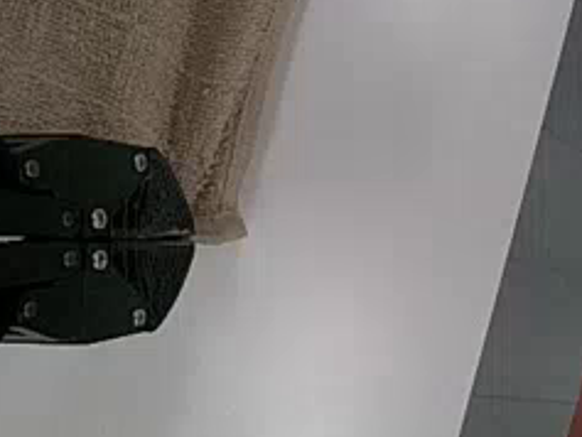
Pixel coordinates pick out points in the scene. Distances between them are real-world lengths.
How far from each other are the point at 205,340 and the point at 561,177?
159.2 cm

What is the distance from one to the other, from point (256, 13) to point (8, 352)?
17.1cm

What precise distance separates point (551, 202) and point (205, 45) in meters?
1.576

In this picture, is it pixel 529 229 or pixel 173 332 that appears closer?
pixel 173 332

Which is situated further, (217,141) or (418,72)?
(418,72)

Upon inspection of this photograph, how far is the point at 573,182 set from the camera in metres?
1.600

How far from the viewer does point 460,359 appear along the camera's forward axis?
340 millimetres

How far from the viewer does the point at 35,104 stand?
21.2 centimetres

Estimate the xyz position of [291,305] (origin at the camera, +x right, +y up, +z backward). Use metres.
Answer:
(0.001, -0.046, -0.280)

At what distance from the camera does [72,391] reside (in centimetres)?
24.0

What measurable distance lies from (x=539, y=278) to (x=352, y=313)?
4.874ft

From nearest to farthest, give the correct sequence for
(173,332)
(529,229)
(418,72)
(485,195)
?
(173,332) → (418,72) → (485,195) → (529,229)

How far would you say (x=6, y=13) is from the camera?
0.205 m

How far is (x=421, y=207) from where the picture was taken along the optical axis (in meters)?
0.311

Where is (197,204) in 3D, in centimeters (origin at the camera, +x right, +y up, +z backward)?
(-4.0, 0.6, -24.2)

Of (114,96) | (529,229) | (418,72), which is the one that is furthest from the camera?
(529,229)

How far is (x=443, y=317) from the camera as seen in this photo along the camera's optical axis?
0.328 m

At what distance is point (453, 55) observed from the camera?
30.8 centimetres

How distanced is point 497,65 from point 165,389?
266mm

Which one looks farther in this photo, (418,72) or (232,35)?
(418,72)

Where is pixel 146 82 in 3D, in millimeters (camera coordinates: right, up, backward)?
(-57, 55, -227)

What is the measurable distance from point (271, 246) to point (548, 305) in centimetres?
160.6

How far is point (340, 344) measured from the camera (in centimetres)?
29.6
